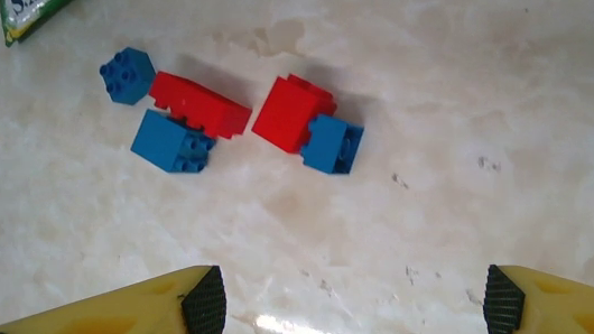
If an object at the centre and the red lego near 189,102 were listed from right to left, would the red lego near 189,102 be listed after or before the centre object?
after
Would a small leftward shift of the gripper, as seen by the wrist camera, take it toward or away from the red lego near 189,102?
toward
